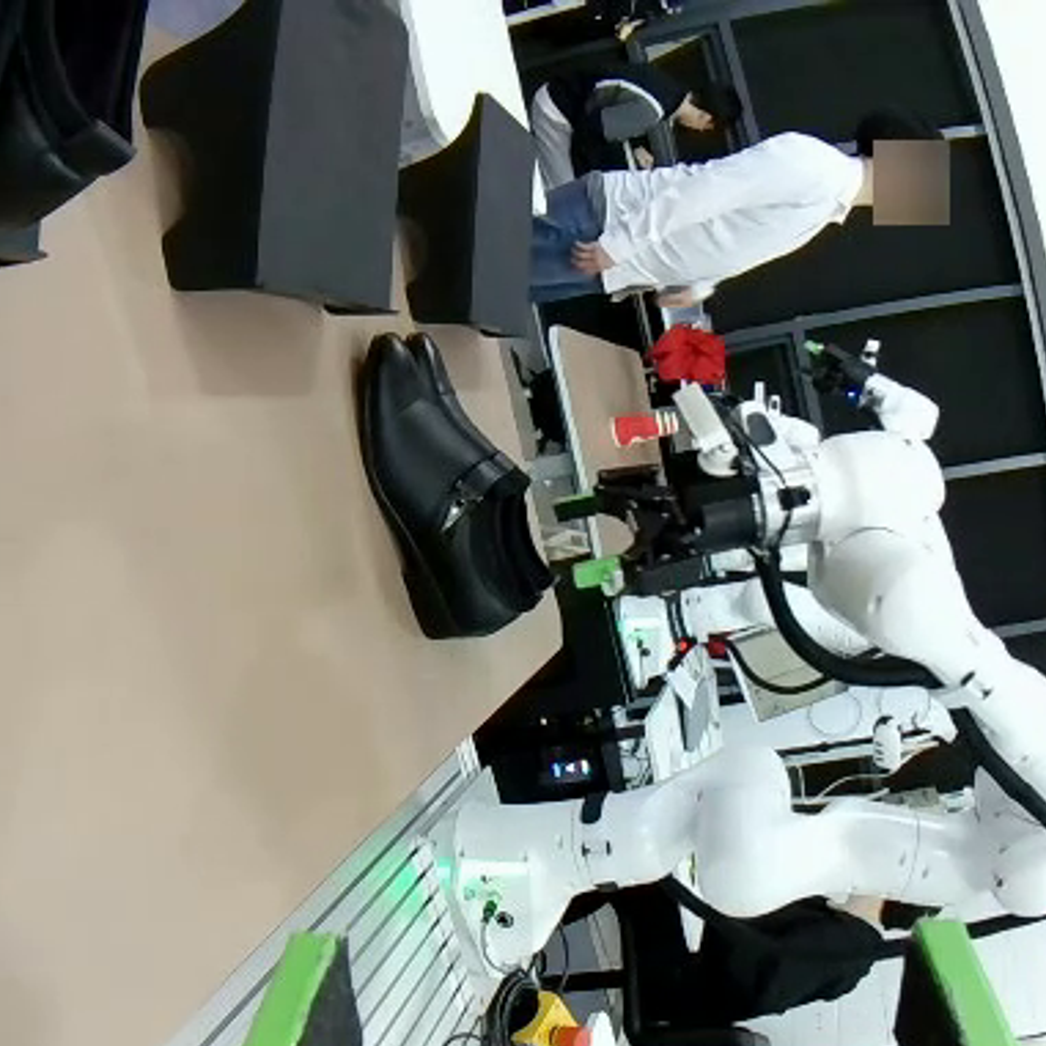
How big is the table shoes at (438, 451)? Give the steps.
Real size ≈ 26.7 cm
Edge pixels: (397, 335), (500, 627)
Size in pixels = √((500 - 397)² + (627 - 335)²) = 310 px
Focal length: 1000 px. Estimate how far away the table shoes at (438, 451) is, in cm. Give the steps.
Depth = focal length × real size / size in pixels = 1000 × 26.7 / 310 = 86.1 cm
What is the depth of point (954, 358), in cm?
393.4
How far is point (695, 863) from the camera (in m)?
1.06
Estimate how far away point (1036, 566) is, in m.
4.09
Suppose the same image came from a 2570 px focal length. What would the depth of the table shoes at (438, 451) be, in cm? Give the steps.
Depth = focal length × real size / size in pixels = 2570 × 26.7 / 310 = 221.4 cm
